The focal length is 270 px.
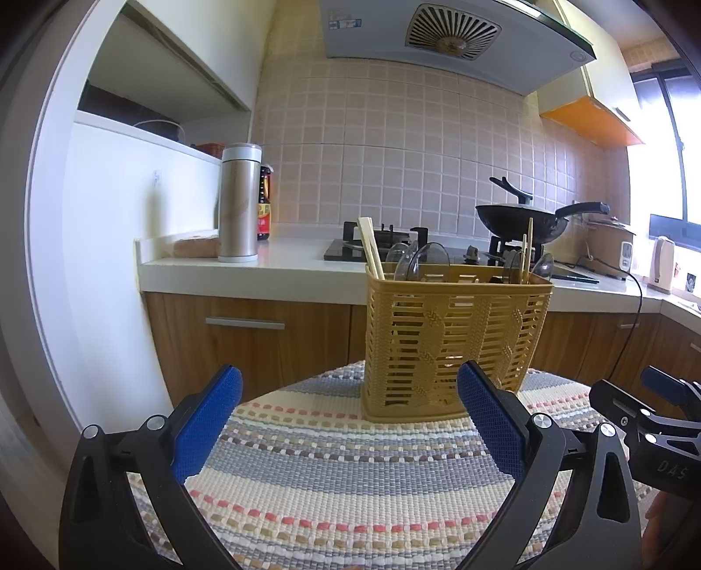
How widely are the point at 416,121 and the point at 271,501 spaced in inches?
43.45

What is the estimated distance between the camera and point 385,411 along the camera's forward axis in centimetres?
24.3

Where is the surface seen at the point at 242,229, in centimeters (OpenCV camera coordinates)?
(-17.8, -10.1, 41.0)

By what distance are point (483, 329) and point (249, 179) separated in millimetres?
399

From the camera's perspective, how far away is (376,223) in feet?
3.128

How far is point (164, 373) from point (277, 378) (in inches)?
10.41

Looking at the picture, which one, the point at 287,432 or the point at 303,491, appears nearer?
the point at 303,491

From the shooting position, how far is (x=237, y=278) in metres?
0.391

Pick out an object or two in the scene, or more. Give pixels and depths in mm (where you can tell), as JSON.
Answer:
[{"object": "white kettle", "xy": [663, 263]}, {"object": "dark sauce bottle", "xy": [263, 203]}, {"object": "steel flask", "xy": [239, 203], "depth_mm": 396}, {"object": "striped woven mat", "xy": [351, 483], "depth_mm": 173}, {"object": "bench", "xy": [280, 263], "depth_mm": 429}, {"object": "rice cooker", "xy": [610, 250]}]

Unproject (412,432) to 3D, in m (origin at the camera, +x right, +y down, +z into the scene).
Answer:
(0.059, 0.136, 0.229)

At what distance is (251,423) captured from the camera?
0.231m

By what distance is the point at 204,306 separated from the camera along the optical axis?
0.411 meters

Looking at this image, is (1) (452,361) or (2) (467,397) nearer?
(2) (467,397)

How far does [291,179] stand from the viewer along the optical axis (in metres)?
0.905

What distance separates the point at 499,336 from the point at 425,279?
0.316 ft

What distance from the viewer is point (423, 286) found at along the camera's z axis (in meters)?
0.200

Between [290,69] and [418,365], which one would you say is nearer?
[418,365]

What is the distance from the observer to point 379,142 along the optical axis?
0.872 metres
